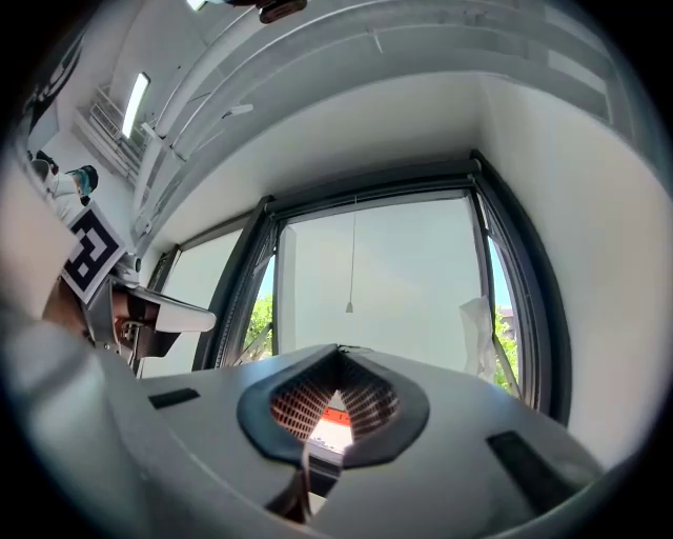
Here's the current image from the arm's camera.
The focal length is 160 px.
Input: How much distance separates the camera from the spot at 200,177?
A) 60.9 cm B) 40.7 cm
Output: A
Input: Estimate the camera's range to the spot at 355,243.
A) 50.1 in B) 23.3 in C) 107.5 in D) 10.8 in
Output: B
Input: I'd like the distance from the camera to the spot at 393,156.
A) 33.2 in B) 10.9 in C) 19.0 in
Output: C
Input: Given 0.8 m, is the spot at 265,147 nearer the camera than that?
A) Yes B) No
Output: A
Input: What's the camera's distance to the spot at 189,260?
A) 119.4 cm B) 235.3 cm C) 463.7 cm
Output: A
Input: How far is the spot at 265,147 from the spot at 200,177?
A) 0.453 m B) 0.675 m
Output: A
